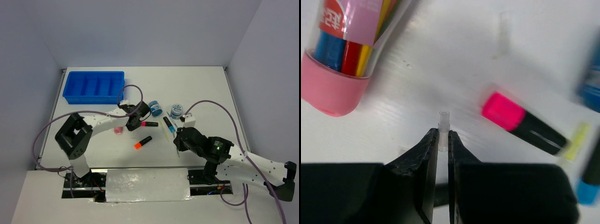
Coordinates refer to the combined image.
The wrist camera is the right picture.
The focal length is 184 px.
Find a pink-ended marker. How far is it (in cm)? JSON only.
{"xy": [523, 123], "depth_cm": 17.1}
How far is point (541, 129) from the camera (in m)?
0.18
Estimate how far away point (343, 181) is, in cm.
3.2
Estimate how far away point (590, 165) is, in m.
0.21
